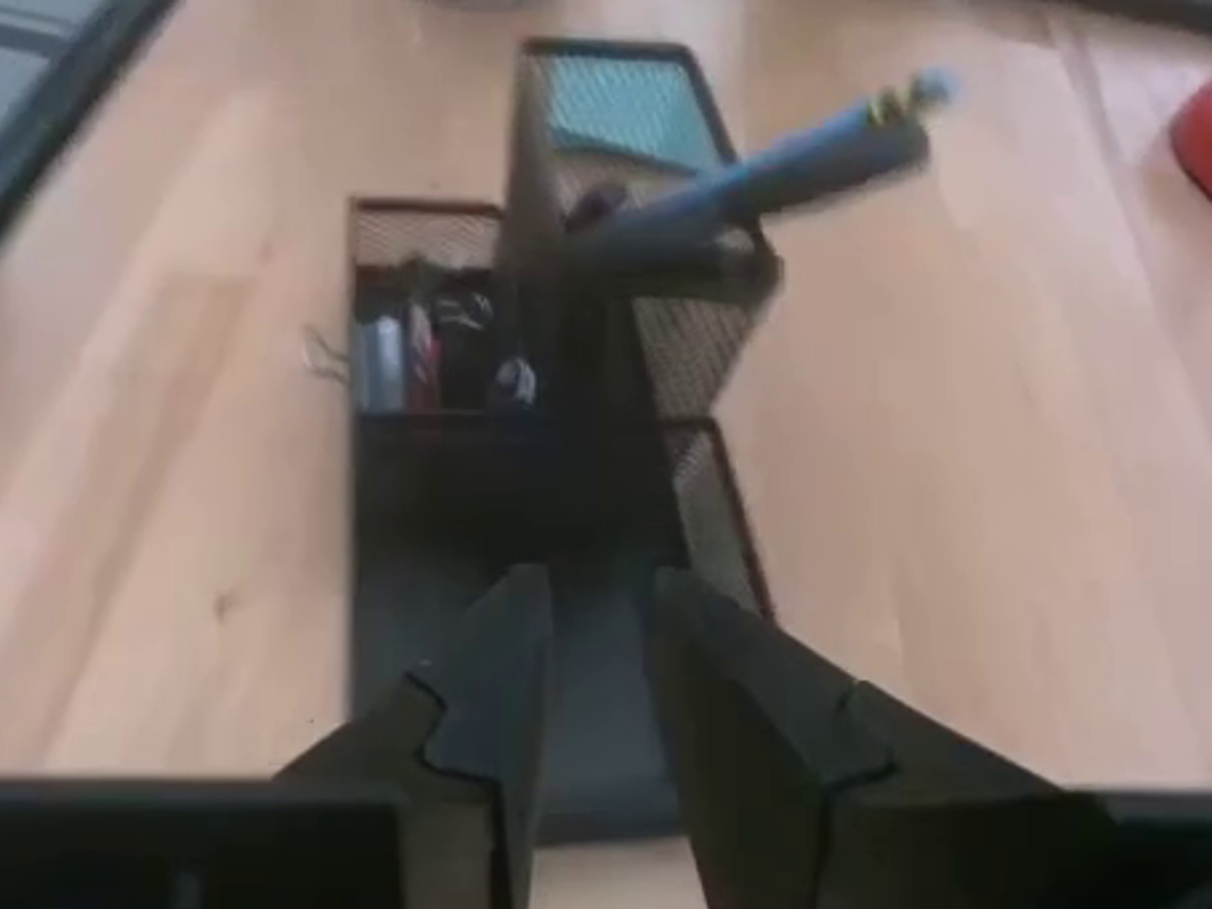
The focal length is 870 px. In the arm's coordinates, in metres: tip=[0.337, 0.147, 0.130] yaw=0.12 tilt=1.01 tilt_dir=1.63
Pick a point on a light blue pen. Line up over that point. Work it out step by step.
Light blue pen: pixel (756, 182)
Where the gripper would land: (503, 882)
Gap right in the picture ~ 0.041 m
Gap up in the picture ~ 0.111 m
Picture right, in the arm's axes = (cos(yaw), sin(yaw)) = (cos(0.12), sin(0.12)) = (0.993, 0.120)
Picture up, in the arm's axes = (-sin(yaw), cos(yaw)) = (-0.120, 0.993)
Move = gap right * picture right + gap up * picture up = 0.041 * (0.993, 0.120) + 0.111 * (-0.120, 0.993) = (0.027, 0.115) m
Target = tip + move = (0.337, 0.147) + (0.027, 0.115) = (0.364, 0.262) m
Distance to move = sqrt(0.027**2 + 0.115**2) = 0.118 m
Already lined up (within 0.02 m)? 0.118 >= 0.02, so no
